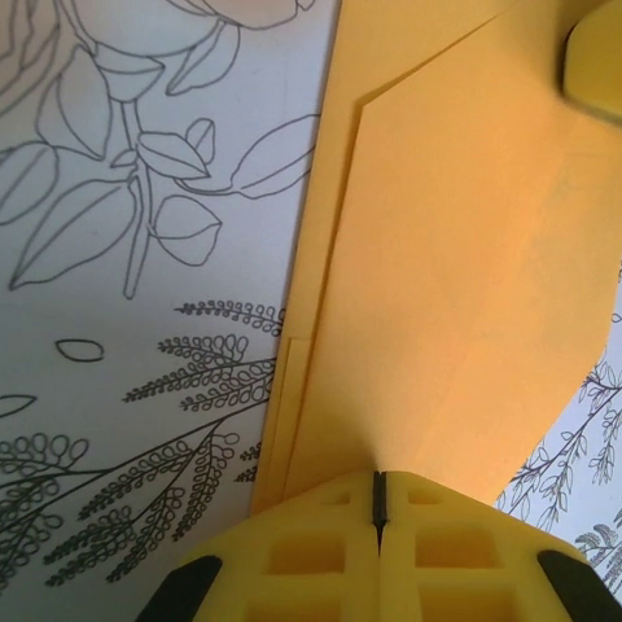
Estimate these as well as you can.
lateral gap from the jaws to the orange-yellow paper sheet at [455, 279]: Right 0.015 m
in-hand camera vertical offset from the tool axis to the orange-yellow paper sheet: Up 0.034 m
